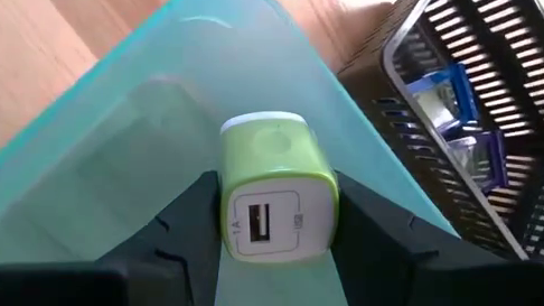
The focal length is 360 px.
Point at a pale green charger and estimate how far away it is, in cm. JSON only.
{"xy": [277, 184], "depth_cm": 8.3}
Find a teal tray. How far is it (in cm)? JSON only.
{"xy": [104, 133], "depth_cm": 13.5}
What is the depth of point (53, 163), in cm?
12.7
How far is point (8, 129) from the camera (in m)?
0.122
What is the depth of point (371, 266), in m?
0.075
